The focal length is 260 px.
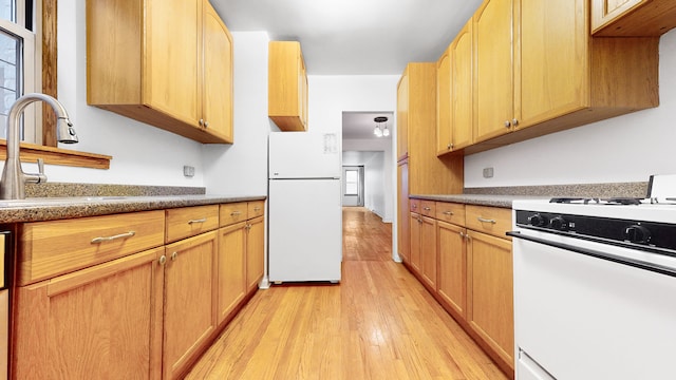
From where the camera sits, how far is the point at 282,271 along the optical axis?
236 centimetres

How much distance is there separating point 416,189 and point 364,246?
1709 mm

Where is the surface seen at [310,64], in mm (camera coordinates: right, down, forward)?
(-338, -1514, 3117)

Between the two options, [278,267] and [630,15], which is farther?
[278,267]

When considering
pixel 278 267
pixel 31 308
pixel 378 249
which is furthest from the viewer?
pixel 378 249

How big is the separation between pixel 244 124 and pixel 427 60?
2288 mm

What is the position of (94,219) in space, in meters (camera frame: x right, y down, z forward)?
(-0.69, 0.08, 0.73)

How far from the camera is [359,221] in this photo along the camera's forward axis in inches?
285

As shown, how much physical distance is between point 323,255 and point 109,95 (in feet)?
6.07

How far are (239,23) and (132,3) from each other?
3.87 feet

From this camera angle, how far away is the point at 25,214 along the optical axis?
1.81 ft

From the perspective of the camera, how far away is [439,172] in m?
2.69

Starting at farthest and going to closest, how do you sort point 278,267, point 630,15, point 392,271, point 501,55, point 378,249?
point 378,249, point 392,271, point 278,267, point 501,55, point 630,15

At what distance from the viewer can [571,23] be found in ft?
3.72

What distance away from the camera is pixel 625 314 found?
62cm

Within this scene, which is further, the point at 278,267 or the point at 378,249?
the point at 378,249

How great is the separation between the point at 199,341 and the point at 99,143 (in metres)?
1.18

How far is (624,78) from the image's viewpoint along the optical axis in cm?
109

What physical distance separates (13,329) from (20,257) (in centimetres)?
15

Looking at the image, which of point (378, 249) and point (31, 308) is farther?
point (378, 249)

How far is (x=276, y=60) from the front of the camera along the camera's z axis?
2.51 m

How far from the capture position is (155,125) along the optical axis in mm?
1748

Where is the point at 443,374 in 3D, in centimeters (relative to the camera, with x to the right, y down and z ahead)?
(51, 89, 125)
